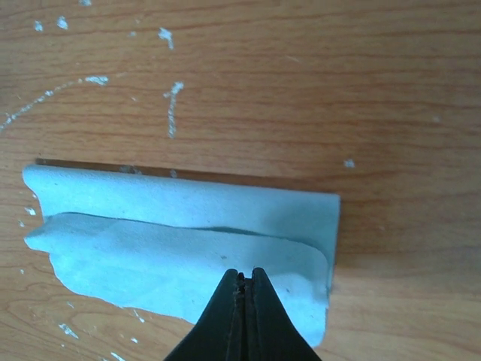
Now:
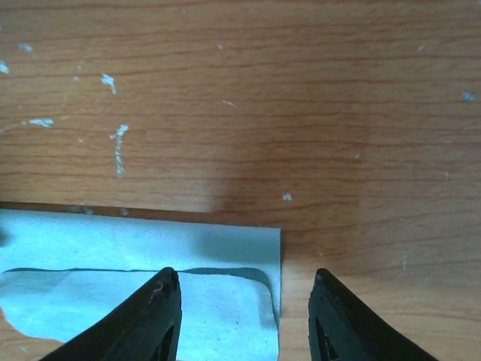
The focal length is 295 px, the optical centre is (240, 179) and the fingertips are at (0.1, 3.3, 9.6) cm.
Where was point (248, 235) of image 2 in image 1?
[304, 201]
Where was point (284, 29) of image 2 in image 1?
out of view
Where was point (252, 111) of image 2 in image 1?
[318, 68]
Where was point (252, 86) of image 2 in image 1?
[320, 40]
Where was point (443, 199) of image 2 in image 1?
out of view
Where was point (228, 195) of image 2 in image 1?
[284, 159]
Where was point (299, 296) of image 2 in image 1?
[352, 272]
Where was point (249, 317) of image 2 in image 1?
[301, 286]
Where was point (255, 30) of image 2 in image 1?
out of view
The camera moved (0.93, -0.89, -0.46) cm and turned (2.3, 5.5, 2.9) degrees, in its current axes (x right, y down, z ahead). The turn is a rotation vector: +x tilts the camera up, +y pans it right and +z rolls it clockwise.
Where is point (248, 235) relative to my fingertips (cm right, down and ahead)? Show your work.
In image 1: (304, 201)
Lens distortion: small
Corrected for the turn = (304, 201) rotated by (-2.3, -5.5, -2.9) degrees = (276, 210)
Disparity in x = 276 - 248 = 28 px
Pixels from centre = 276 - 240 = 36 px
Depth = (focal length * move right - pixels from centre * move ahead) / disparity = (295 * 0.93 - 36 * (-0.46)) / 28 = (274.35 - (-16.56)) / 28 = 290.91 / 28 = 10.4 cm
Right of the camera = (x - centre x) * depth / focal length = (248 - 240) * 10.4 / 295 = 0.3 cm
Down from the camera = (y - centre y) * depth / focal length = (235 - 179) * 10.4 / 295 = 2.0 cm
From the fingertips = (right, down, depth) - fingertips = (0.3, 2.0, 10.4) - (0.1, 3.3, 9.6) = (0.2, -1.3, 0.8) cm
Would the fingertips close on that exact spot? maybe
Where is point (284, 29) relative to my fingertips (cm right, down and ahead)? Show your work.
In image 1: out of view, so can't triangulate
Depth ~ 8.8 cm
Right of the camera = (x - centre x) * depth / focal length = (284 - 240) * 8.8 / 295 = 1.3 cm
Down from the camera = (y - centre y) * depth / focal length = (29 - 179) * 8.8 / 295 = -4.5 cm
From the fingertips = (right, down, depth) - fingertips = (1.3, -4.5, 8.8) - (0.1, 3.3, 9.6) = (1.2, -7.8, -0.8) cm
Would the fingertips close on that exact spot? no
